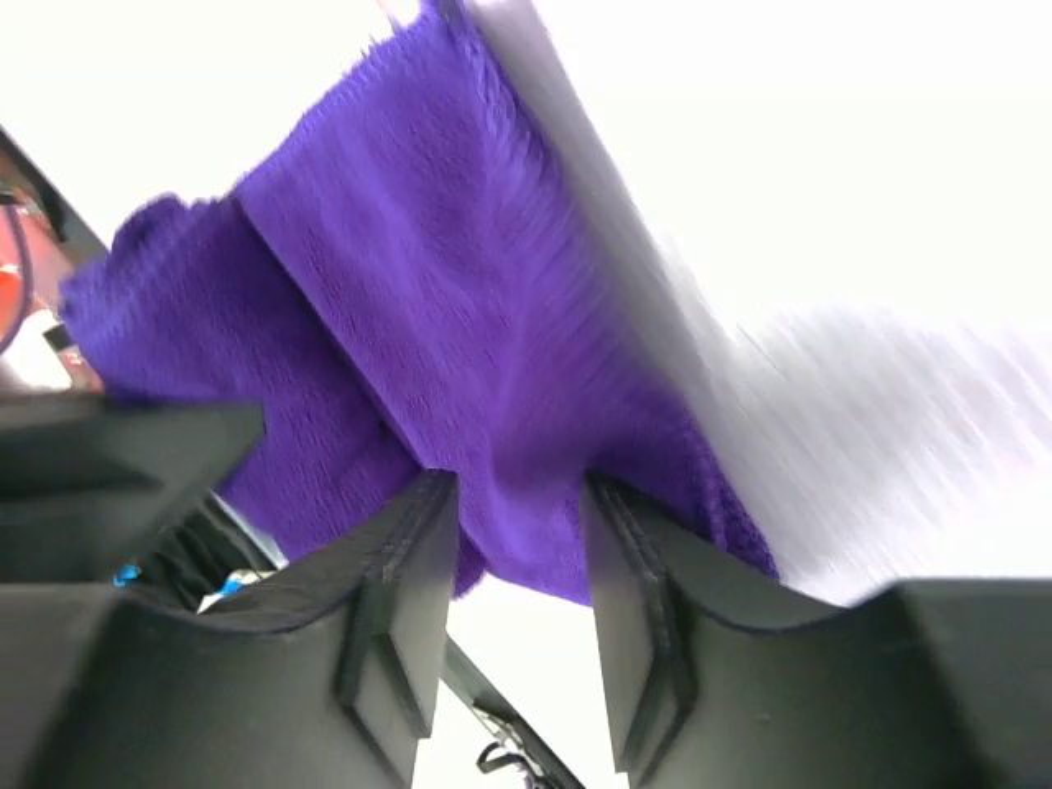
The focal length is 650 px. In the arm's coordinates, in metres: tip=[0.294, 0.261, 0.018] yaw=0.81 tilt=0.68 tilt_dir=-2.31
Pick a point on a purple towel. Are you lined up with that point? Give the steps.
Purple towel: at (396, 286)
Where the gripper would land if it went straight down: (519, 463)
Error right in the image ~ -0.038 m
Error up in the image ~ 0.030 m
Image right, in the arm's axes = (cos(yaw), sin(yaw)) = (cos(0.81), sin(0.81)) = (0.689, 0.724)
Image up, in the arm's axes = (-sin(yaw), cos(yaw)) = (-0.724, 0.689)
Move = error right * image right + error up * image up = -0.038 * (0.689, 0.724) + 0.030 * (-0.724, 0.689) = (-0.048, -0.007) m
Target = tip + move = (0.294, 0.261) + (-0.048, -0.007) = (0.246, 0.254) m
Length of the move = sqrt((-0.048)**2 + (-0.007)**2) = 0.049 m
Lined up (within 0.02 m)? 0.049 >= 0.02, so no
